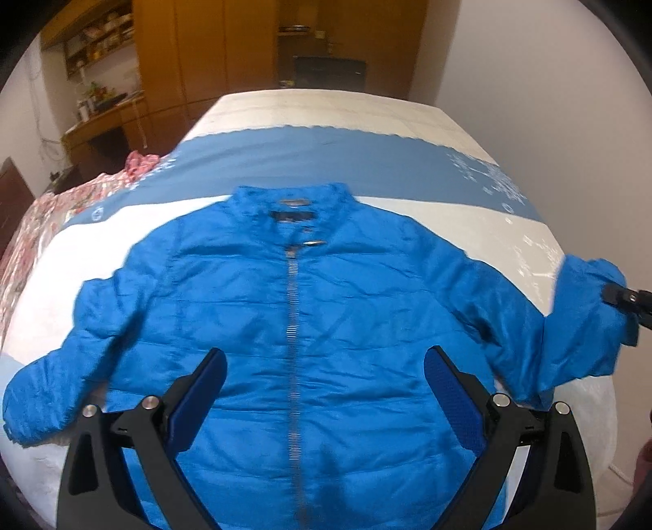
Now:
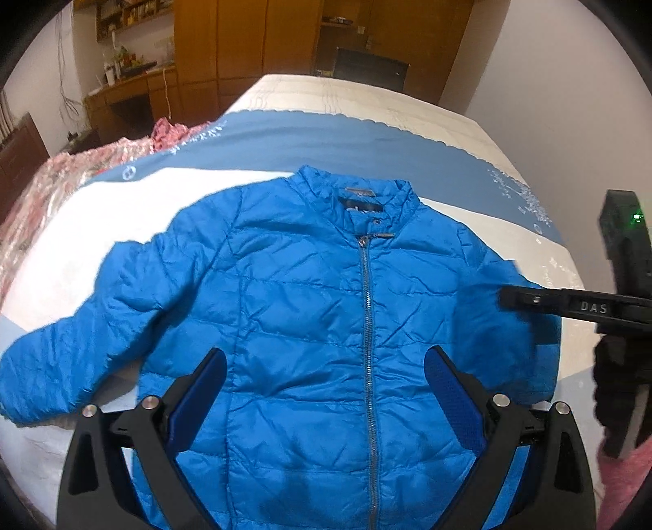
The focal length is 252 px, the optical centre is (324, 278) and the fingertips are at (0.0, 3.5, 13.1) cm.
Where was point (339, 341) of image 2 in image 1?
[264, 353]
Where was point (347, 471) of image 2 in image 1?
[270, 477]
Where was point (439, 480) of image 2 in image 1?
[375, 490]
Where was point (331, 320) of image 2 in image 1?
[256, 334]
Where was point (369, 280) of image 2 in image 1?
[294, 291]
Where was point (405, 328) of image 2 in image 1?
[331, 336]
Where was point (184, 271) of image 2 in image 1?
[133, 301]
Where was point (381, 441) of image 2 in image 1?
[304, 450]
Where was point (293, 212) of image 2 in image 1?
[223, 234]
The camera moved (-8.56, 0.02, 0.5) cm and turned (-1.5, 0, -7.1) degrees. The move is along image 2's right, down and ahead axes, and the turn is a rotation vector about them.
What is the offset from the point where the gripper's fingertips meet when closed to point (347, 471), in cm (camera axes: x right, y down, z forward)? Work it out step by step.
Match in image 1: (270, 477)
Lens distortion: too large to triangulate
Depth ≈ 16.3 cm
Right of the camera ≈ 1.9 cm
Down from the camera ≈ 16.0 cm
From the fingertips = (right, down, depth) − fingertips = (1.9, 16.0, 16.3) − (0.0, 3.5, 13.1) = (1.9, 12.5, 3.2) cm
Between the fingers? no
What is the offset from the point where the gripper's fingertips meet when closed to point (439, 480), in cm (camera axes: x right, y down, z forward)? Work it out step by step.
Match in image 1: (375, 490)
Lens distortion: too large to triangulate
Depth ≈ 15.7 cm
Right of the camera ≈ 10.6 cm
Down from the camera ≈ 18.7 cm
From the fingertips = (right, down, depth) − fingertips = (10.6, 18.7, 15.7) − (0.0, 3.5, 13.1) = (10.6, 15.2, 2.6) cm
Between the fingers? no
